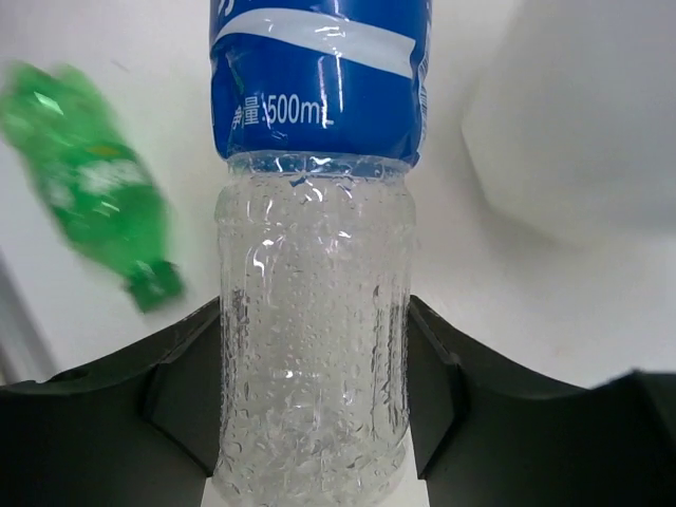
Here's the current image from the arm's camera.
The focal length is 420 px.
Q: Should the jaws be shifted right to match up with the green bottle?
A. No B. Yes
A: A.
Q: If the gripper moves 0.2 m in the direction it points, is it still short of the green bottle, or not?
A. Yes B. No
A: B.
